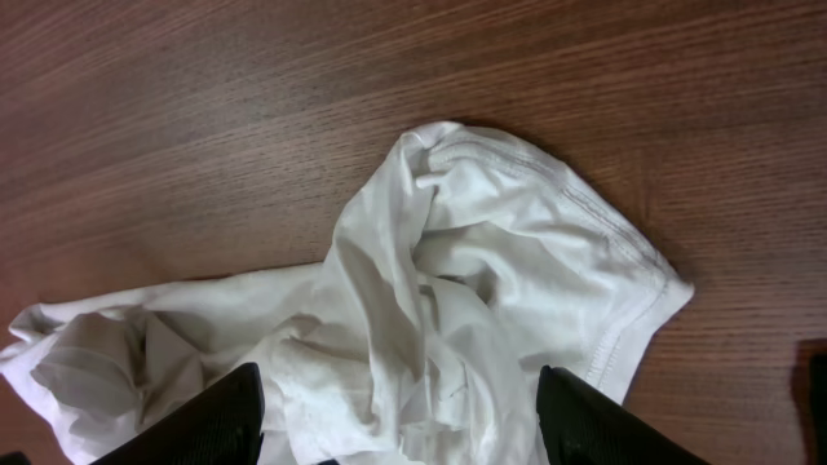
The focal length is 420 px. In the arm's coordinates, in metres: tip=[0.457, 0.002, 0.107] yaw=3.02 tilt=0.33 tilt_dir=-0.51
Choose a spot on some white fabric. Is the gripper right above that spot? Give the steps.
White fabric: pixel (486, 279)
Where the gripper would land: (478, 244)
Error right in the picture ≈ 0.003 m
Error up in the picture ≈ -0.019 m
Picture right, in the arm's axes = (cos(yaw), sin(yaw)) = (cos(3.02), sin(3.02)) = (-0.993, 0.121)
Picture up, in the arm's axes = (-sin(yaw), cos(yaw)) = (-0.121, -0.993)
Move = error right · picture right + error up · picture up = 0.003 · (-0.993, 0.121) + (-0.019) · (-0.121, -0.993) = (-0.001, 0.019) m
Target = tip + move = (0.457, 0.002) + (-0.001, 0.019) = (0.456, 0.021) m
Distance to move = √((-0.001)² + 0.019²) = 0.019 m
Lined up (within 0.02 m)? 0.019 < 0.02, so yes
